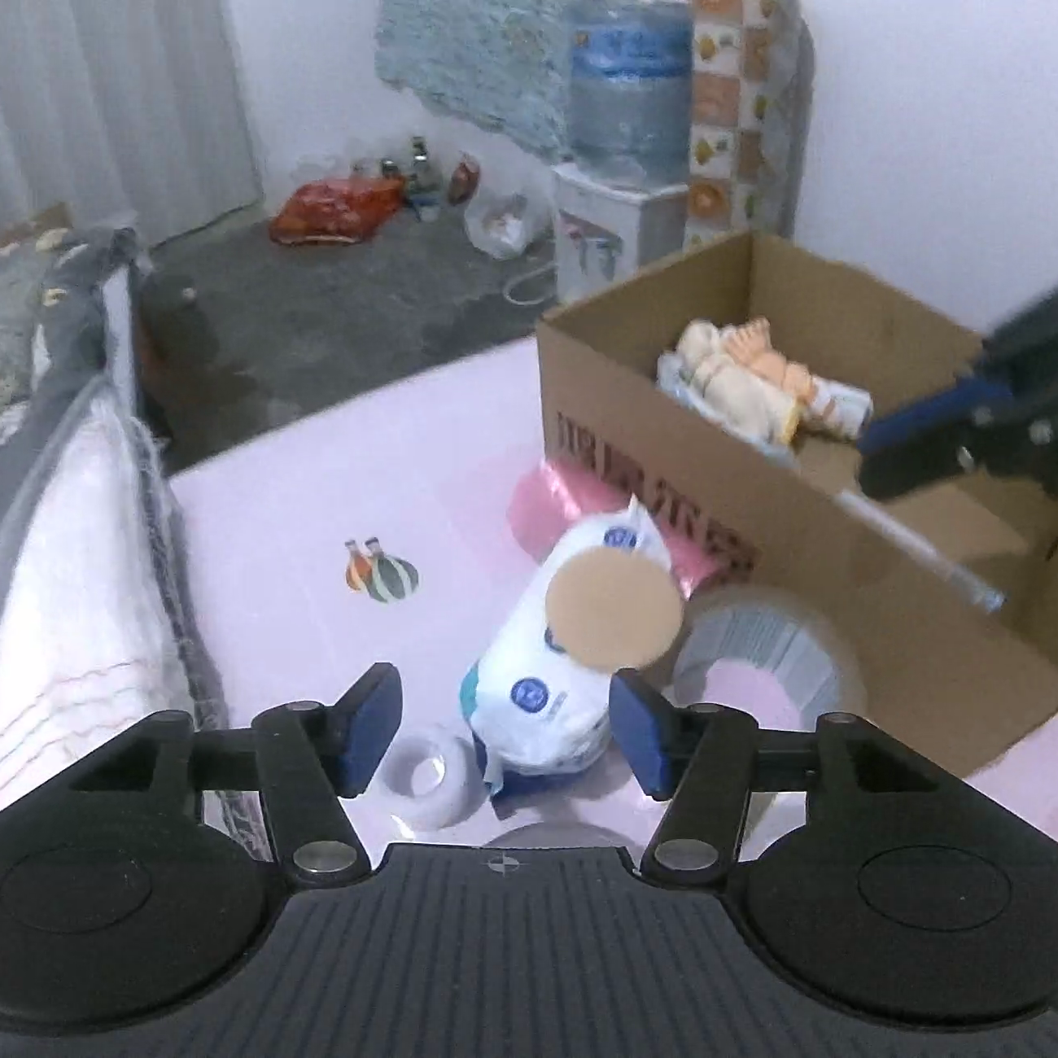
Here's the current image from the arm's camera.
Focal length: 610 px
the white wipes pack vs the pink table cover farther ... The pink table cover
the round tan disc physical width ... 51 millimeters
distance from the pink table cover @ x=343, y=505 to the cardboard box @ x=815, y=570 ... 281 millimeters
